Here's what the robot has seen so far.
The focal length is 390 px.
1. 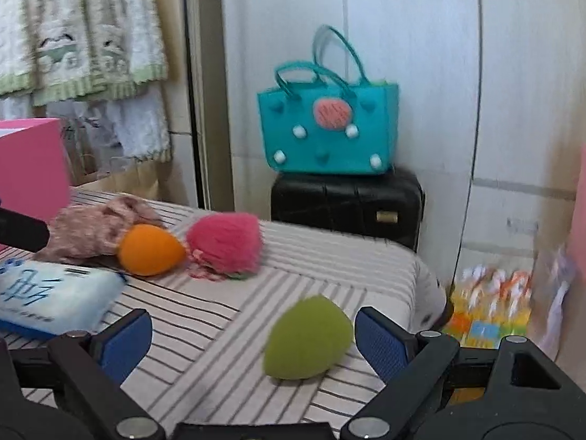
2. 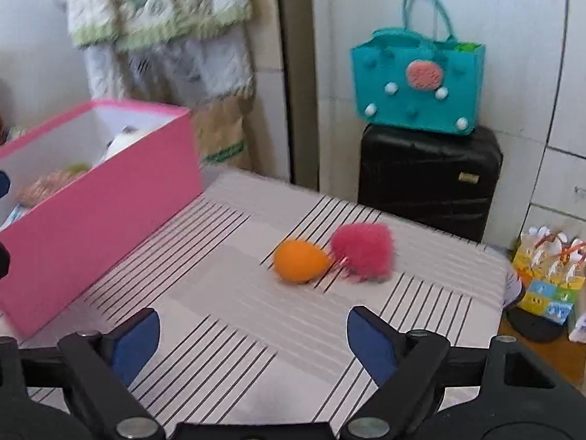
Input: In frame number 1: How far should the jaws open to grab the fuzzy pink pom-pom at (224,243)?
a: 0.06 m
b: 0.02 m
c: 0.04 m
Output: a: 0.06 m
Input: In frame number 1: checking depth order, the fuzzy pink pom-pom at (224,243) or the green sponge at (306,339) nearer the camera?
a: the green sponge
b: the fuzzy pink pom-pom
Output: a: the green sponge
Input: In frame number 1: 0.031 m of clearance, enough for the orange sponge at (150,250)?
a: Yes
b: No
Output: b: No
